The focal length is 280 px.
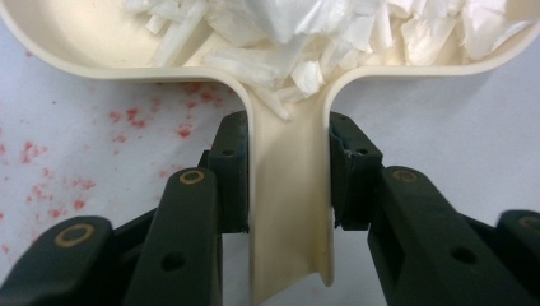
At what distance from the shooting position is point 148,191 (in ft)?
0.375

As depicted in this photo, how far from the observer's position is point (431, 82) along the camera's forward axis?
4.62 inches

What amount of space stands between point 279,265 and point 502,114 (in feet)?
0.386

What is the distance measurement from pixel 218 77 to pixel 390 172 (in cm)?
5.5

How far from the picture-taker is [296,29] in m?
0.079

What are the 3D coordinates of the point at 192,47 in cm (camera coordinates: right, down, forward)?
(-2.7, -3.6, 9.5)

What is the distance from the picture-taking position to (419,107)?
11.8 centimetres

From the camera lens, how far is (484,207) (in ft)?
0.418

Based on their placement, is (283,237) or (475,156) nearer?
(283,237)

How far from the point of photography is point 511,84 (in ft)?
0.394

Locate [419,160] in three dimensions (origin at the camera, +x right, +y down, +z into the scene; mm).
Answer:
(66, 3, 122)

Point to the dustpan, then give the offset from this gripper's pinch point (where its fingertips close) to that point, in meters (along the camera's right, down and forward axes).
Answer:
[289, 211], offset (0.002, 0.025, -0.011)

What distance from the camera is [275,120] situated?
0.318ft

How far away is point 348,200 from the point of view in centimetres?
7.5

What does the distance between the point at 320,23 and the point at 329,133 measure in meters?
0.033

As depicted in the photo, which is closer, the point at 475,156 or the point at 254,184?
the point at 254,184

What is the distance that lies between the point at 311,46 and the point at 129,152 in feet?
0.267
